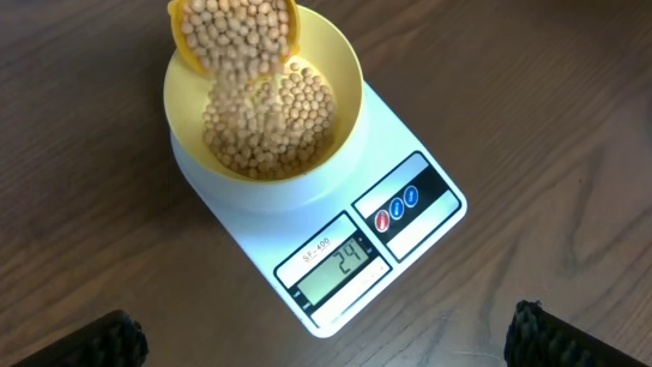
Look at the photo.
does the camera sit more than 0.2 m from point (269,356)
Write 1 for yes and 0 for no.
1
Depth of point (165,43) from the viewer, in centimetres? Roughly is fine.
Looks like 33 cm.
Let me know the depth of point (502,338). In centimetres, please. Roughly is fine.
About 29 cm.
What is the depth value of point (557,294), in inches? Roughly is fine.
It's about 12 in away.
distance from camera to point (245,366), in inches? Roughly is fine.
11 in.
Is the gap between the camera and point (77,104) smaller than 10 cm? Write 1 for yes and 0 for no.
0
